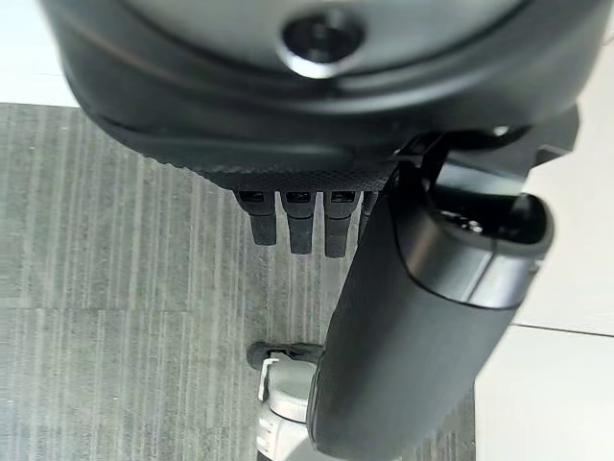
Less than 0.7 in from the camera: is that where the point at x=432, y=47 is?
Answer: no
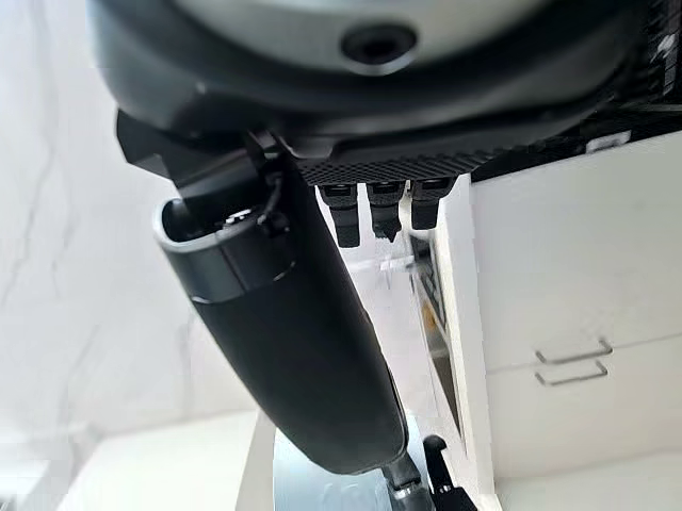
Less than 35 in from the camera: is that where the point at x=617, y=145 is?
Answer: yes
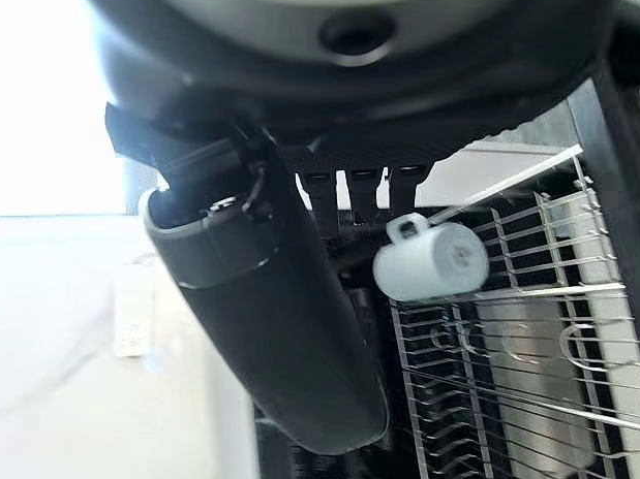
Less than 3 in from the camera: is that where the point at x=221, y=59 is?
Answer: yes
